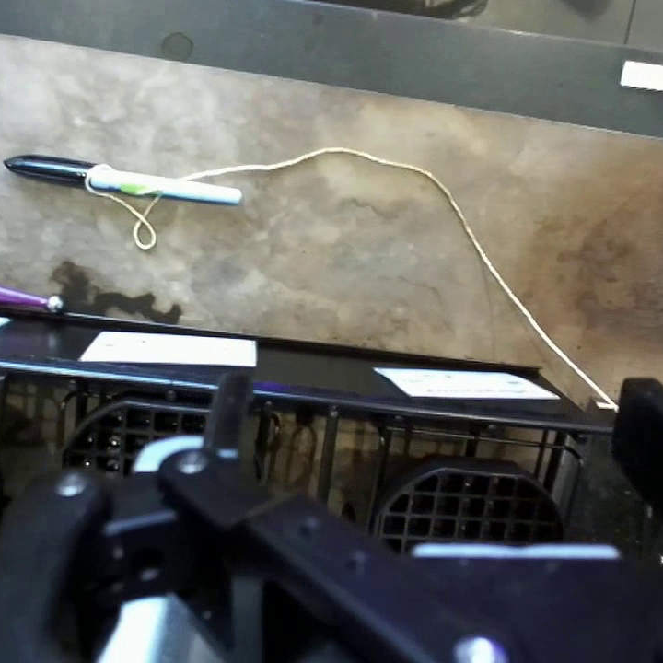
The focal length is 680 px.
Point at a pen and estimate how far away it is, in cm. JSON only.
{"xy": [48, 168], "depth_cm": 39.0}
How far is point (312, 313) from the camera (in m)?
0.437
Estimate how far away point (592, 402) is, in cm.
46.1
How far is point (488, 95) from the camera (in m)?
0.408
